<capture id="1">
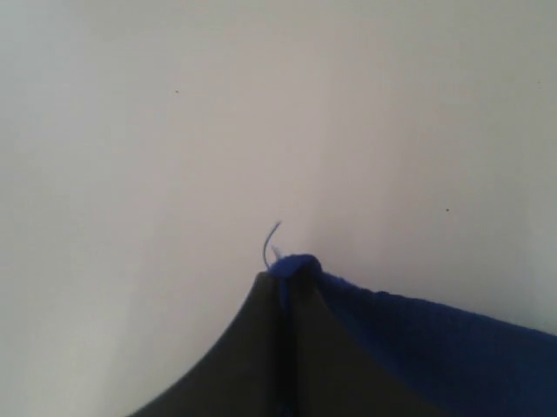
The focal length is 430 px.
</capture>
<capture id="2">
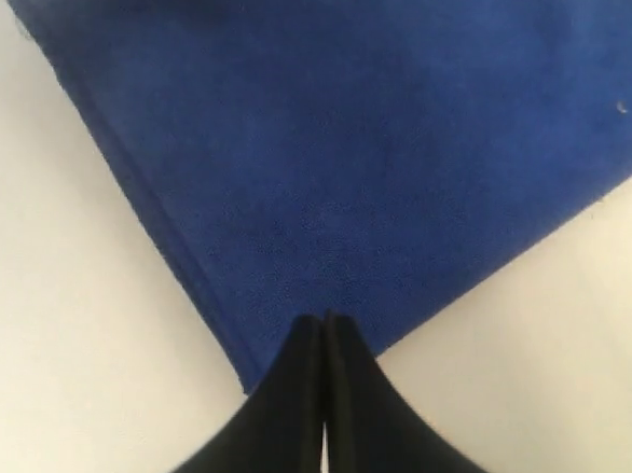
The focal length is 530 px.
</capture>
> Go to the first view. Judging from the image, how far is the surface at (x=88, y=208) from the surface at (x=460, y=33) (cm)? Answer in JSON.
{"value_cm": 20.0}
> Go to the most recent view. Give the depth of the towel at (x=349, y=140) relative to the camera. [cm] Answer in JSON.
{"value_cm": 22.0}
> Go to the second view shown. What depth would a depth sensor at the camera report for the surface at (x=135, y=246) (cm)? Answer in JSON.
{"value_cm": 21.6}
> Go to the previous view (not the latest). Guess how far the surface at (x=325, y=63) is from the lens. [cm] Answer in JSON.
{"value_cm": 21.1}
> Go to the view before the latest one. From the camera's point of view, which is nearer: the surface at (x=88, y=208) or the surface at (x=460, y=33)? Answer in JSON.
{"value": "surface at (x=88, y=208)"}
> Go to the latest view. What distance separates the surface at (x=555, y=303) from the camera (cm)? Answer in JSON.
{"value_cm": 26.5}
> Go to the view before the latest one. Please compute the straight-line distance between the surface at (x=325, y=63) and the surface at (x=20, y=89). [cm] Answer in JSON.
{"value_cm": 13.9}
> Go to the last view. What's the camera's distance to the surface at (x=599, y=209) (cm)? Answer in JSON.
{"value_cm": 27.4}
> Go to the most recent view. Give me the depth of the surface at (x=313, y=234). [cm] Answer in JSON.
{"value_cm": 21.7}
